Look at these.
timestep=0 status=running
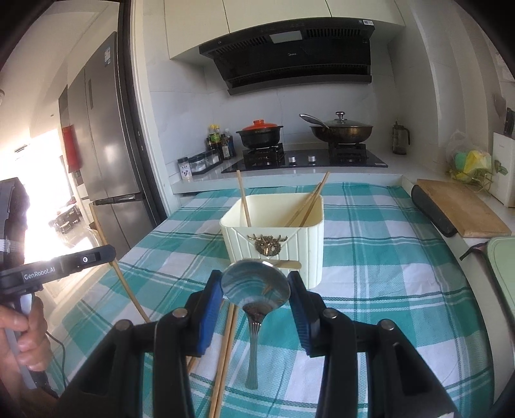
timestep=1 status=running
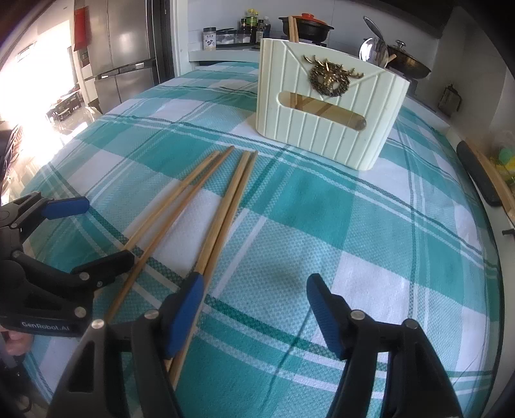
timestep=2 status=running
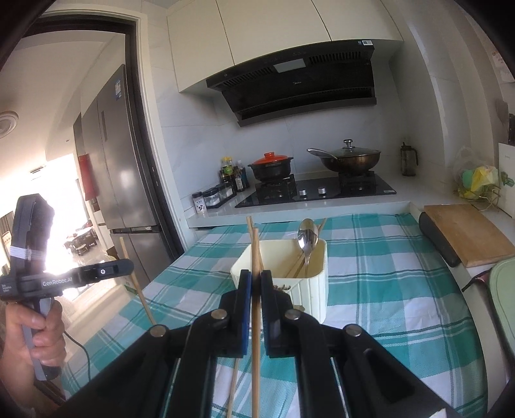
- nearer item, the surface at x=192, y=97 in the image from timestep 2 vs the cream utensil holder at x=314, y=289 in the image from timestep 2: The cream utensil holder at x=314, y=289 in the image from timestep 2.
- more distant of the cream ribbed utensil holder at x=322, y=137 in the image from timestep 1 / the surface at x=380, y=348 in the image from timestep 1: The cream ribbed utensil holder at x=322, y=137 in the image from timestep 1.
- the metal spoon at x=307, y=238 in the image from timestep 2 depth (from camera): 14.2 inches.
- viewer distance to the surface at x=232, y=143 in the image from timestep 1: 8.7 inches.
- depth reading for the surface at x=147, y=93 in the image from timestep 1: 14.6 inches.
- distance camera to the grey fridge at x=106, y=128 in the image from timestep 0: 31.8 inches.
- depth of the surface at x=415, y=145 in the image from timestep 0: 28.5 inches.
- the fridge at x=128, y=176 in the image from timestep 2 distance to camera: 38.8 inches.
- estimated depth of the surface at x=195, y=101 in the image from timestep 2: 42.0 inches.
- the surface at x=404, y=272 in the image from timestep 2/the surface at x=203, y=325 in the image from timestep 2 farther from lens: The surface at x=404, y=272 in the image from timestep 2.
